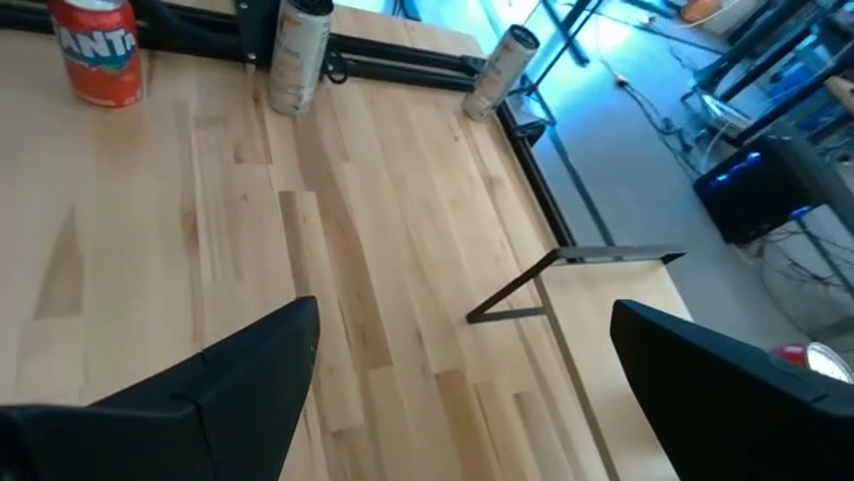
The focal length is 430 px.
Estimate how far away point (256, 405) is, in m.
0.07
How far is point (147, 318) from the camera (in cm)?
39.3
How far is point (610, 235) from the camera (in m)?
2.17
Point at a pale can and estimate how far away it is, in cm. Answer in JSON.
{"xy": [517, 47], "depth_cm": 64.7}
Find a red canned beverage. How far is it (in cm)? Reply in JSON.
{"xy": [94, 22], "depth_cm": 39.8}
